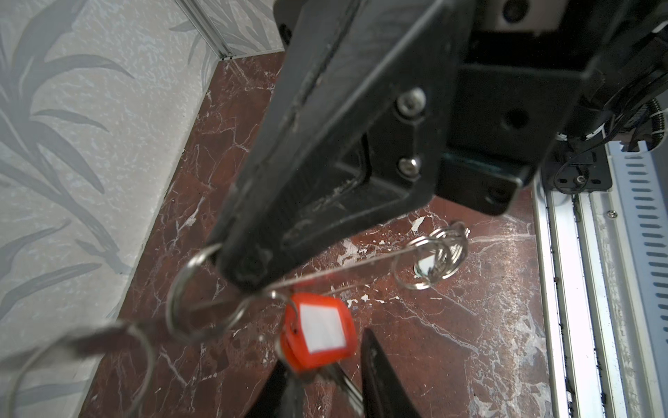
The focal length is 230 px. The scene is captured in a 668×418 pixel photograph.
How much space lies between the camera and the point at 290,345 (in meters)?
0.09

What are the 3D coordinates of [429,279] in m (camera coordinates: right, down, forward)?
(0.137, 0.095, 0.334)

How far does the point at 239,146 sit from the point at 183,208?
0.17 m

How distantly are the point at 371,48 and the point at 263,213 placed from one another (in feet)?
0.14

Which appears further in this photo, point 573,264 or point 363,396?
point 573,264

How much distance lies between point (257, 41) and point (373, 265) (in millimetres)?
668

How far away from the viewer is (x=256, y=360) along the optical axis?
1.194 feet

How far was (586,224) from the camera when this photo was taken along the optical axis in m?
0.30

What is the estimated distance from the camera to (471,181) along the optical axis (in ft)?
0.28

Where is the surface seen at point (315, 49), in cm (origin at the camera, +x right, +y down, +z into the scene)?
(-0.5, -4.0, 6.3)

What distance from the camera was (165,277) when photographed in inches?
18.30

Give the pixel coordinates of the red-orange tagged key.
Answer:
[317, 332]

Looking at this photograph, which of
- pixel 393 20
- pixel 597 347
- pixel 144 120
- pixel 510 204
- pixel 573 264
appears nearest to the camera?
pixel 393 20

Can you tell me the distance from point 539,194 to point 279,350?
0.40 m

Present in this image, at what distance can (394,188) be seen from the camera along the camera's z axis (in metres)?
0.09

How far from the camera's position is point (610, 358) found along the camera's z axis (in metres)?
0.26

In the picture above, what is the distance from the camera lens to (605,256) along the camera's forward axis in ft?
0.94

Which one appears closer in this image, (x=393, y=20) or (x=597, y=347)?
(x=393, y=20)
